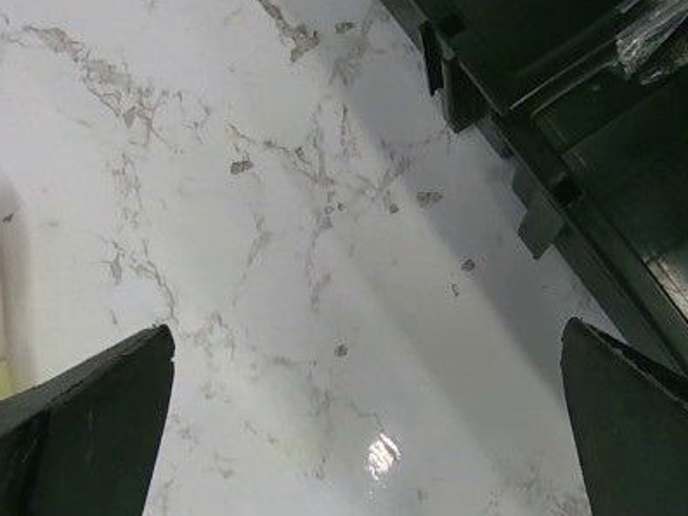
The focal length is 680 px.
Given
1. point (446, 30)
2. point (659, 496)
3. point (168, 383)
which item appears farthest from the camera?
point (446, 30)

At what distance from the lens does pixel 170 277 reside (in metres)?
0.304

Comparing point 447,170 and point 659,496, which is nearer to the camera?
point 659,496

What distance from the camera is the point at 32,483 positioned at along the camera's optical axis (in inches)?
3.59

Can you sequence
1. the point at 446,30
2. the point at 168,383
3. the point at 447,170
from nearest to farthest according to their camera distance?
the point at 168,383 → the point at 446,30 → the point at 447,170

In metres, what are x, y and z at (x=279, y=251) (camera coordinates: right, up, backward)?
(-0.028, 0.003, -0.298)

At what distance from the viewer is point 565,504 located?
261 mm

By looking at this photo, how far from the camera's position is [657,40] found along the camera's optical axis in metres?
0.207

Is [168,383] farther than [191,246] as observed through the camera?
No

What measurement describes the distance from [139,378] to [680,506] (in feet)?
0.310

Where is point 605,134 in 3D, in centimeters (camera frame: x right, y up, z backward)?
(11.0, 5.2, -28.0)

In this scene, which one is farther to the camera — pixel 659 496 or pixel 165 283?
pixel 165 283

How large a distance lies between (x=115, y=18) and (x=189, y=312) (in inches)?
5.92

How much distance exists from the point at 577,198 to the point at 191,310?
17.3 cm

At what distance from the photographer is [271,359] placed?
29.0 centimetres

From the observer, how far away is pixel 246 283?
0.978 feet

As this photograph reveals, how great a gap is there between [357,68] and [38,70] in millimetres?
157

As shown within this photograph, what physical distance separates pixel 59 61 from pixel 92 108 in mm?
32

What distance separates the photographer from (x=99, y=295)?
12.16 inches

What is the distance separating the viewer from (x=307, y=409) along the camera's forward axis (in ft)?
0.933

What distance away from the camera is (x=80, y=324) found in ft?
1.009

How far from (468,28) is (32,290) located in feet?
0.740

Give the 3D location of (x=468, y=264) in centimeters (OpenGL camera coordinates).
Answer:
(5.2, -0.3, -28.3)
